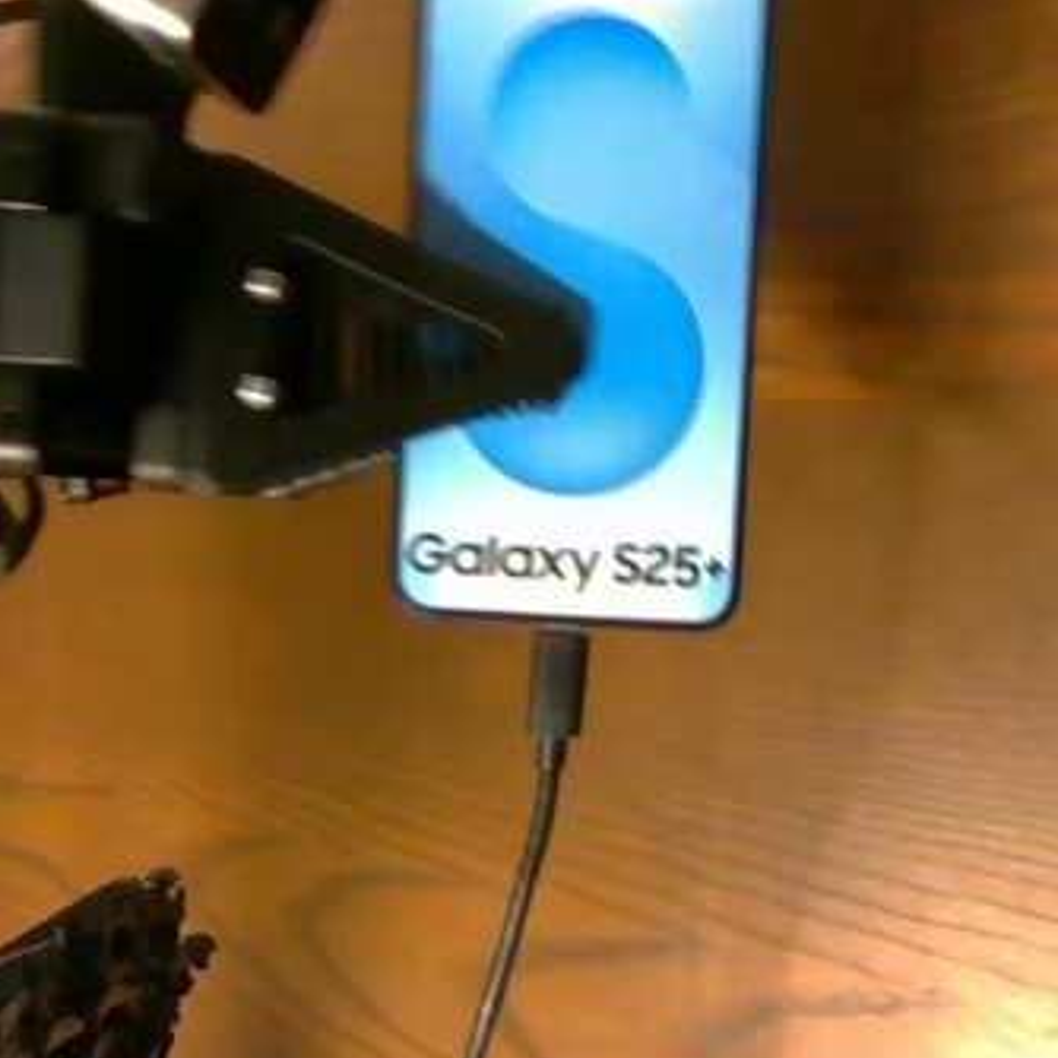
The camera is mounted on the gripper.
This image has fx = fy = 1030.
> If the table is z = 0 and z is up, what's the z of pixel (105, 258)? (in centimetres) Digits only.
20.2
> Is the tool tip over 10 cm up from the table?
yep
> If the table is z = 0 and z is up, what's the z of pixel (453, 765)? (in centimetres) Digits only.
0.0
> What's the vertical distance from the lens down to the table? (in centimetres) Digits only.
29.8
